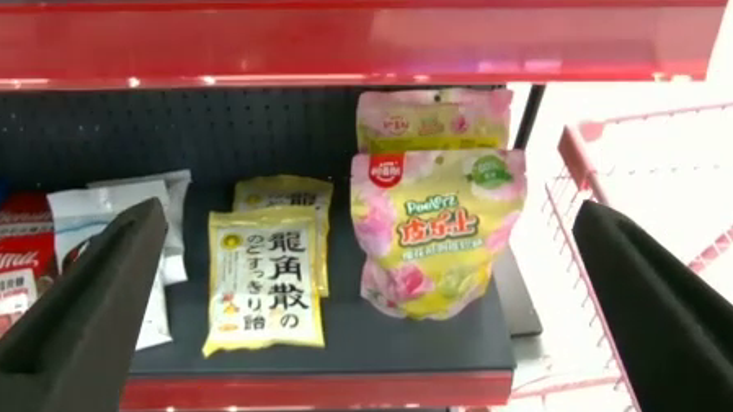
The point at (528, 340) sits 117.4 centimetres from the camera.
A straight line from the point at (528, 340) to the point at (523, 2) would be 102.4 centimetres long.
The 3D distance between the point at (106, 201) and the point at (469, 121) comes to 43.7 centimetres.
Out of the point at (658, 367) and the point at (523, 2), the one further from the camera is the point at (523, 2).
